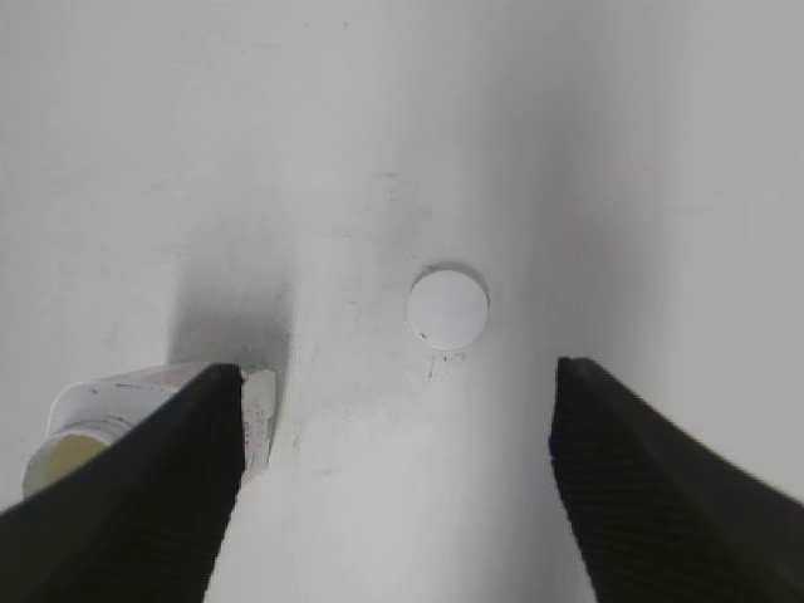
the cap near (x=449, y=308) width across: 1.6 inches
measured depth of the cap near (x=449, y=308): 11.7 inches
measured depth of the bottle near (x=94, y=421): 8.0 inches
